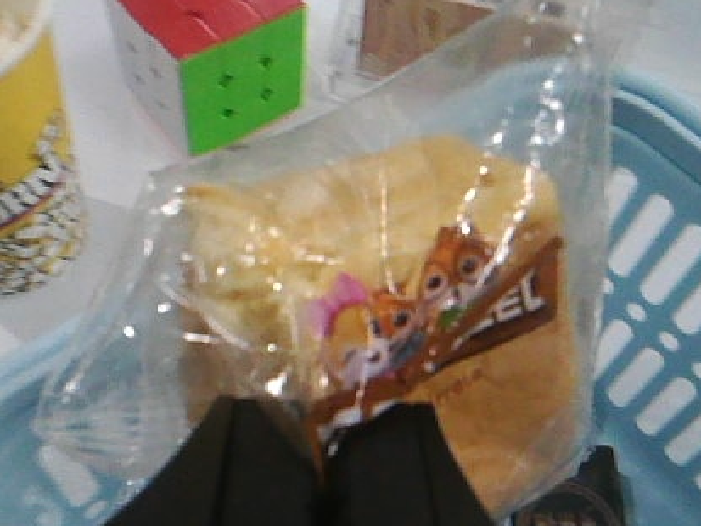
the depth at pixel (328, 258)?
approx. 11.6 cm
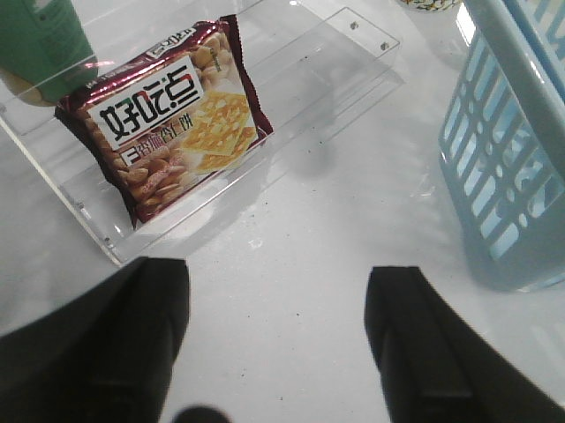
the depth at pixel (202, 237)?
approx. 37.0 cm
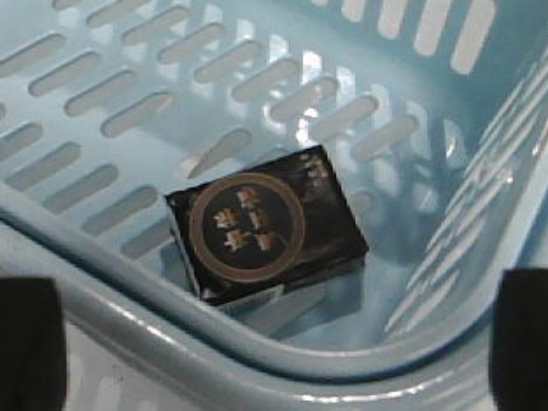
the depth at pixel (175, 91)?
approx. 42.1 cm
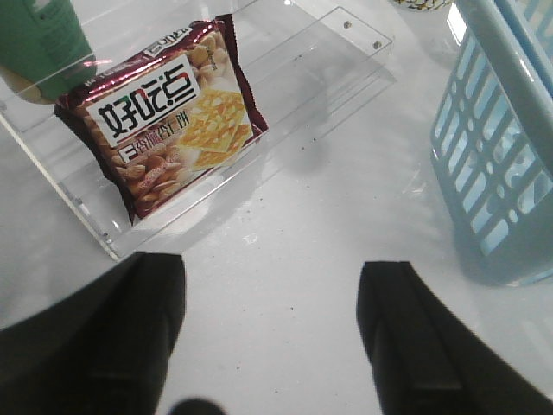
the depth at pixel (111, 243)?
approx. 36.4 cm
